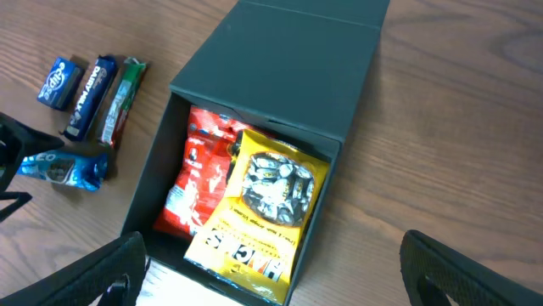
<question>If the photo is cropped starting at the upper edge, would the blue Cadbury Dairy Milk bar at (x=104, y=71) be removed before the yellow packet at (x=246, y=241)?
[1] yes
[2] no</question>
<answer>[1]</answer>
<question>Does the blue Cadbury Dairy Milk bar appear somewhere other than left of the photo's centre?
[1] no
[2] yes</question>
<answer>[1]</answer>
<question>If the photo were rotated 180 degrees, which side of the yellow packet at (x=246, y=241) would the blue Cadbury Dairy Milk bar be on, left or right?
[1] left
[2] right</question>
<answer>[2]</answer>
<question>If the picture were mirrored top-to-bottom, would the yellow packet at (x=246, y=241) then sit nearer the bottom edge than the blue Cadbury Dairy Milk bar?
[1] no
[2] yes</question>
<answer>[1]</answer>
